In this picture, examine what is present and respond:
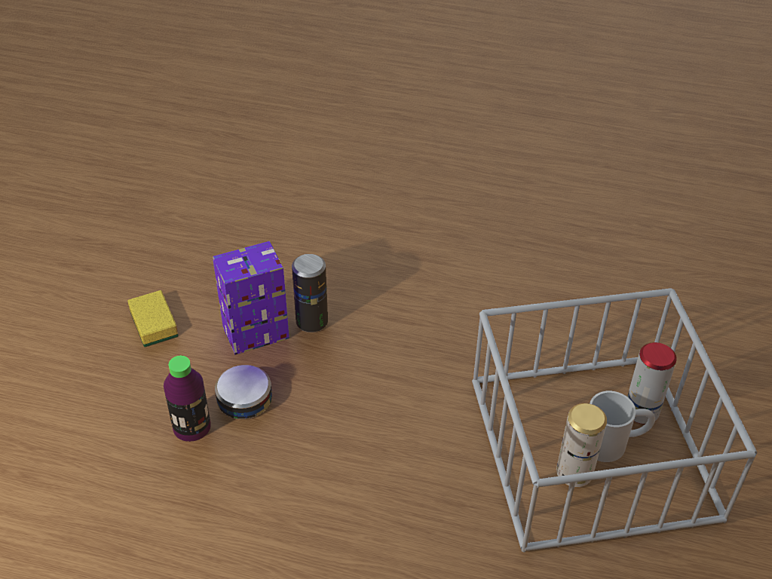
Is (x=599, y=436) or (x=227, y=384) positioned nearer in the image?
(x=599, y=436)

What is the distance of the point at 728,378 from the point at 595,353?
0.716ft

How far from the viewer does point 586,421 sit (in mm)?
1412

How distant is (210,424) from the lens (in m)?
1.567

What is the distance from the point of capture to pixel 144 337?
5.447 ft

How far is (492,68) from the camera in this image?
2253 millimetres

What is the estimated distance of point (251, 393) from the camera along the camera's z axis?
1568mm

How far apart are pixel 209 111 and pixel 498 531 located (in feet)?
3.646

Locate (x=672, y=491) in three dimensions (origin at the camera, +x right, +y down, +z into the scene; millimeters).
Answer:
(379, 268, 1374)

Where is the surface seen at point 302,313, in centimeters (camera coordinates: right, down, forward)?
(-13.4, 3.8, 167.0)

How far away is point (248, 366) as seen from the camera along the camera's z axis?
5.267 ft

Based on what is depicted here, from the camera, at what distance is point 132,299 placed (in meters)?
1.712

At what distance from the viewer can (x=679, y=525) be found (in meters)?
1.441

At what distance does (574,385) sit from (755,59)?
1063 millimetres

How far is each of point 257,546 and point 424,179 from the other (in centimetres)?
83.3

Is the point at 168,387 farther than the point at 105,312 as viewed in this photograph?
No

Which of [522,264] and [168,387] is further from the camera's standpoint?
[522,264]
